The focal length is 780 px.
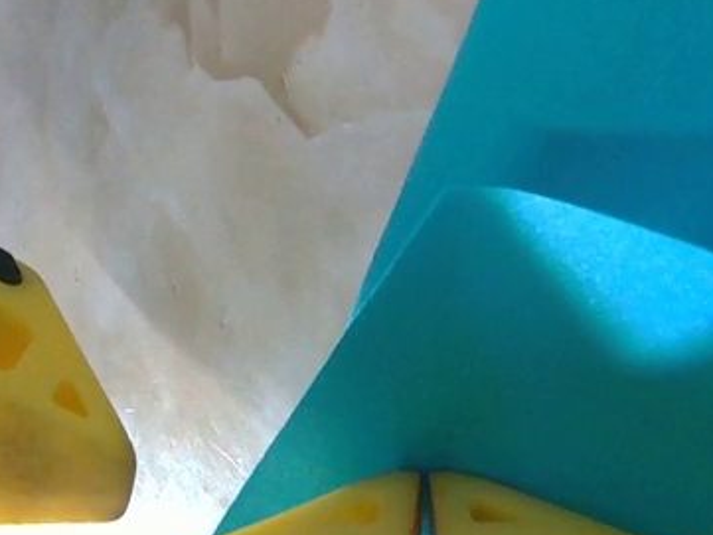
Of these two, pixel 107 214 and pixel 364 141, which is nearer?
pixel 364 141

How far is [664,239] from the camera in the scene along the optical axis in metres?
0.067

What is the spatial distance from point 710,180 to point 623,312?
0.014 meters

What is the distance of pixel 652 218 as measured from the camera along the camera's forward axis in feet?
0.232

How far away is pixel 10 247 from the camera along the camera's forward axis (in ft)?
0.683

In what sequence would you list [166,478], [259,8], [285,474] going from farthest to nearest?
[166,478]
[259,8]
[285,474]

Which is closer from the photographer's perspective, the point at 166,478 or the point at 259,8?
the point at 259,8

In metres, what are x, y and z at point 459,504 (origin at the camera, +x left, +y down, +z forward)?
(-0.011, 0.024, 0.081)

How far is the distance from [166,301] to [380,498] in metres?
0.082

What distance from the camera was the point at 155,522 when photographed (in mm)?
166

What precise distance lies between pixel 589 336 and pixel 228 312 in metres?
0.080

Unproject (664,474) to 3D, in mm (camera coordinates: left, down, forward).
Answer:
(-28, 19, 70)

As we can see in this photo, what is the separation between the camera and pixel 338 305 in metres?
0.117

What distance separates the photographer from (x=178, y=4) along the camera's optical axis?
0.460ft

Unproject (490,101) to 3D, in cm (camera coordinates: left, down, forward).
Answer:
(-1.5, -1.8, 8.4)

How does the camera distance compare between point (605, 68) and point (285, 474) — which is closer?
point (605, 68)

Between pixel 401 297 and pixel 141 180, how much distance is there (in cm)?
8.9

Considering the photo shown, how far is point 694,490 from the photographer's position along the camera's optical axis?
6.9 cm

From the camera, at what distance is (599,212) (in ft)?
0.245

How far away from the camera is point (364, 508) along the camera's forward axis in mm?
82

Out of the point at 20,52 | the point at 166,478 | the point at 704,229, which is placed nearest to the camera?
the point at 704,229

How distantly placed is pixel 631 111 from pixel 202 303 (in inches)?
3.65

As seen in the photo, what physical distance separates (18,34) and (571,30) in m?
0.160
